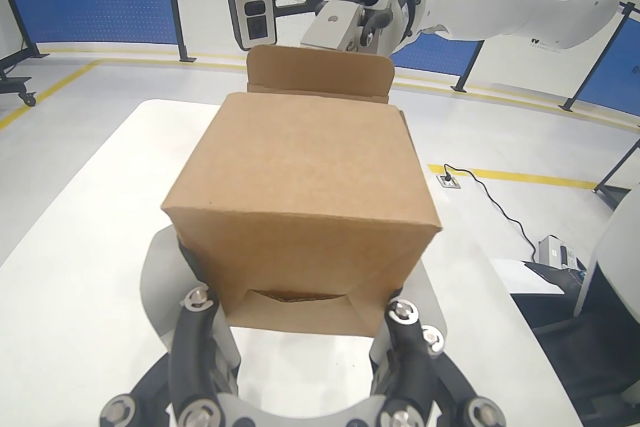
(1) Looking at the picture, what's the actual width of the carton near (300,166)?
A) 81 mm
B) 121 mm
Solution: A)
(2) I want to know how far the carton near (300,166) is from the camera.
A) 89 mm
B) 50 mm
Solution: A)
